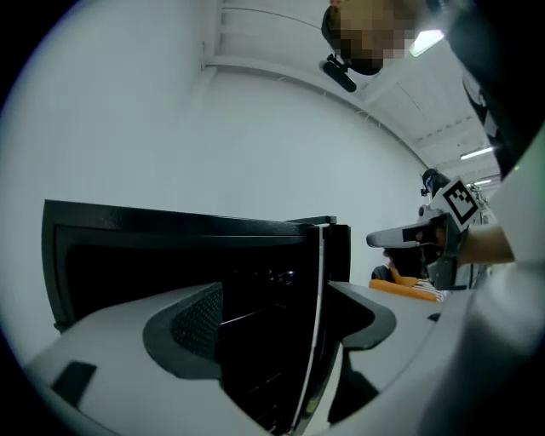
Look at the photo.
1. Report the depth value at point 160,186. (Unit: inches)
About 26.6 inches from the camera.
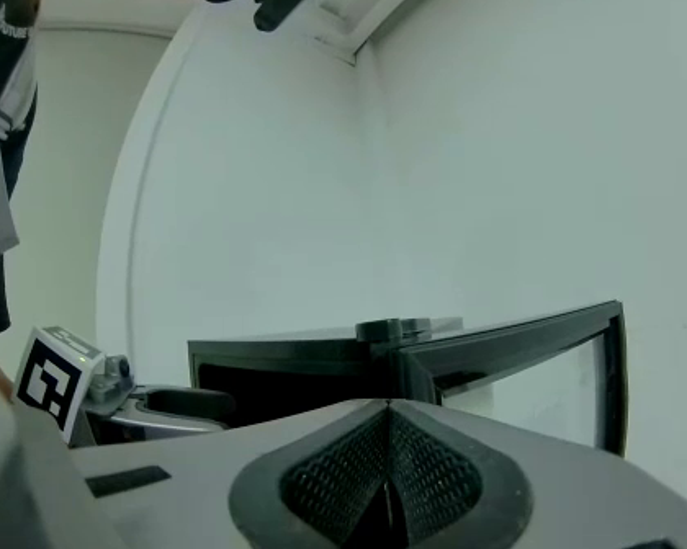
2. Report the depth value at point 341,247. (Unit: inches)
About 41.1 inches from the camera.
